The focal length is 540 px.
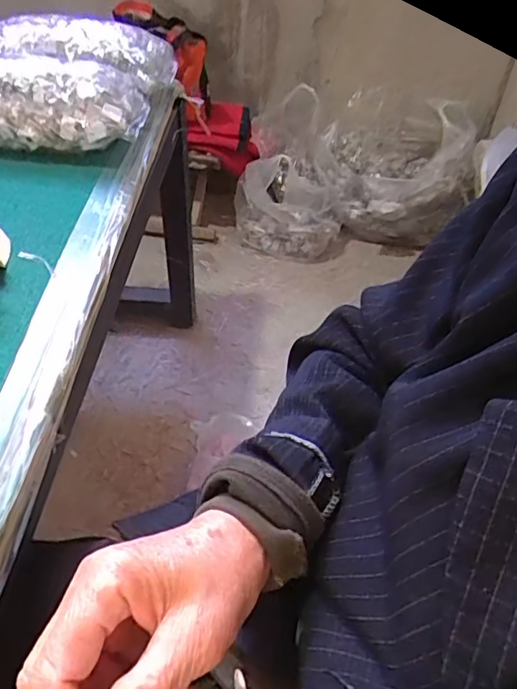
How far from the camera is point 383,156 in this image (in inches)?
53.80

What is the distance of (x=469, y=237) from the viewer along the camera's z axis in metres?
0.261

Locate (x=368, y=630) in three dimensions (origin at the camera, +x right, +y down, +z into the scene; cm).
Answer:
(4.8, 12.6, 24.0)

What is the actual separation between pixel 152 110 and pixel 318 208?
0.619 metres

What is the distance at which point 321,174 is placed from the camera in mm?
1478

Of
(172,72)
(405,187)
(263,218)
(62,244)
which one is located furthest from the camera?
(263,218)

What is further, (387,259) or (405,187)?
(387,259)

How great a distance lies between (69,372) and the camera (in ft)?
1.616

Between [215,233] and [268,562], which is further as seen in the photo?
[215,233]

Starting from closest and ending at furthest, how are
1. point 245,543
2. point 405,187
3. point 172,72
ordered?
point 245,543 → point 172,72 → point 405,187

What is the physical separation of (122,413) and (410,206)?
89.1 cm

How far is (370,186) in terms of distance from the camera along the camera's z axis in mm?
1436

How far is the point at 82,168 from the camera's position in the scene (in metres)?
0.729

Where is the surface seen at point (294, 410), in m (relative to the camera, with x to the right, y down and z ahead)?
(0.022, 0.040, 0.333)

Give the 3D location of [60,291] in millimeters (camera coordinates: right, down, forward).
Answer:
(-200, -53, 551)

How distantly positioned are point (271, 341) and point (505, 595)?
1147 mm

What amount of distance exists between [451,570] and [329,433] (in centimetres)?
11.5

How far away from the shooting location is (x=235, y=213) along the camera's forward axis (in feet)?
5.648

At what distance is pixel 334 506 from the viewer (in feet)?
0.976

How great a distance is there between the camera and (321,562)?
285 mm

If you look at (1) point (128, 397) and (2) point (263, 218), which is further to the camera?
(2) point (263, 218)

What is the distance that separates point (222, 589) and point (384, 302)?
0.194m

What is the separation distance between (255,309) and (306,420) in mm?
1101
